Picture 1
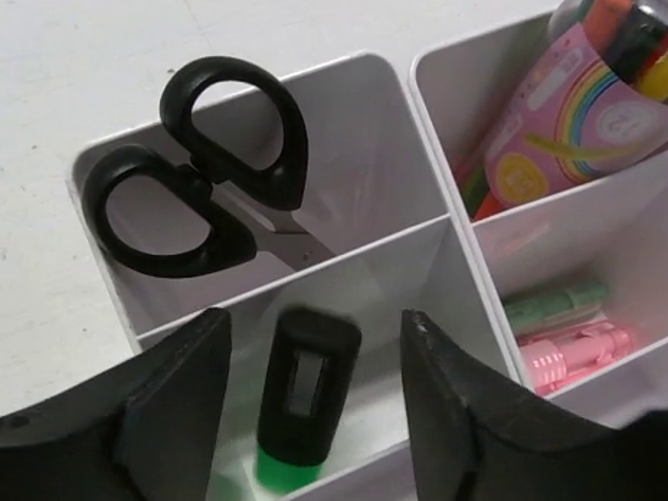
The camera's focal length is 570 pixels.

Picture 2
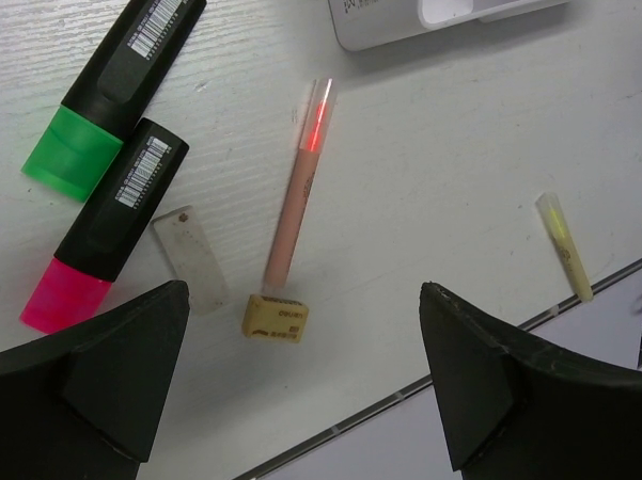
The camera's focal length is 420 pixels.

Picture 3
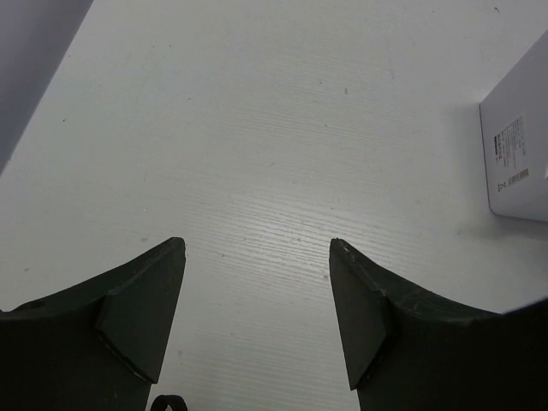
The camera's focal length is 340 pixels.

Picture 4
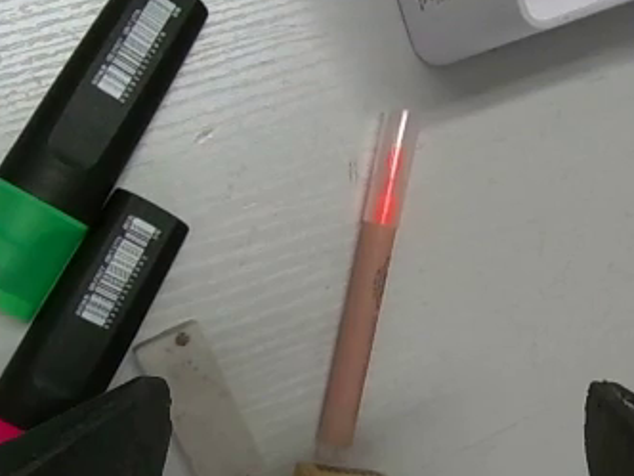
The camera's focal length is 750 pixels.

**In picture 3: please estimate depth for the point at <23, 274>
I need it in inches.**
approximately 11.5 inches

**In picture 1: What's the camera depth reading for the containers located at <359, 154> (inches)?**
approximately 7.5 inches

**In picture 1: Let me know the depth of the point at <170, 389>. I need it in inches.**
approximately 3.8 inches

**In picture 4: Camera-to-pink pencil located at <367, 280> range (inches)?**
approximately 9.7 inches

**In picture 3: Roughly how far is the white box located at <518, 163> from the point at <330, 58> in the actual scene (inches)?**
approximately 8.8 inches

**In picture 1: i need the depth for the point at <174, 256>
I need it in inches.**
approximately 6.5 inches

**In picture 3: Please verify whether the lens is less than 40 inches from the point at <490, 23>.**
yes

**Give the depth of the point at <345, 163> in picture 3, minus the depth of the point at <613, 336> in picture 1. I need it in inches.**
3.6 inches

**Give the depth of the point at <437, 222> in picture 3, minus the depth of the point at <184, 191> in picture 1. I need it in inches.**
7.0 inches

